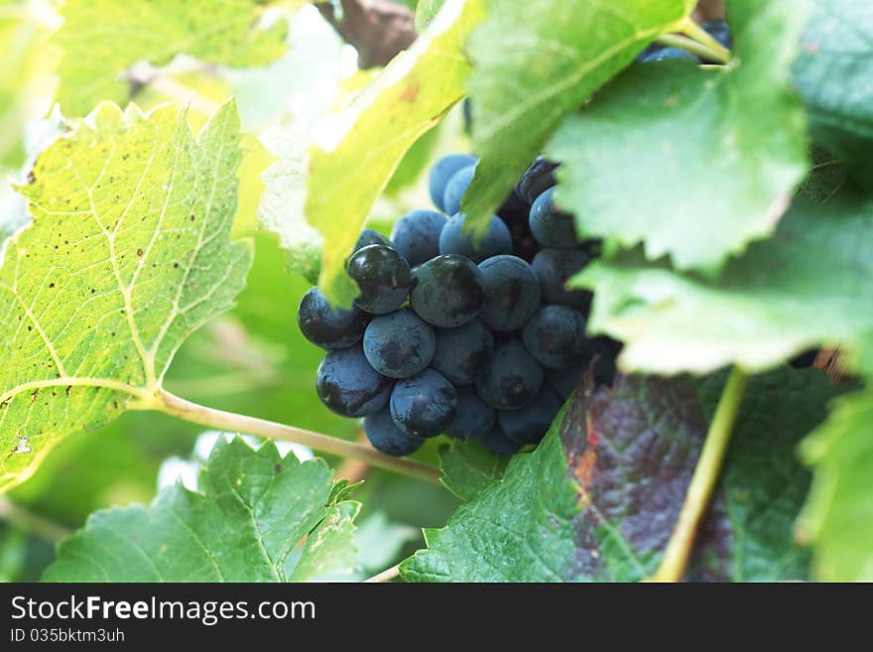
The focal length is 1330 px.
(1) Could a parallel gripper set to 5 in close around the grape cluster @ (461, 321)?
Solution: Yes
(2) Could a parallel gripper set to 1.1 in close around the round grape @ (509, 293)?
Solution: Yes
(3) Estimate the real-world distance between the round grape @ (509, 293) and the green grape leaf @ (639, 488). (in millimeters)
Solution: About 55 mm
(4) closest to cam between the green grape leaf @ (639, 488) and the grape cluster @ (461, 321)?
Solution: The green grape leaf
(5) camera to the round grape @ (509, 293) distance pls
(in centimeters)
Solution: About 26.2 cm
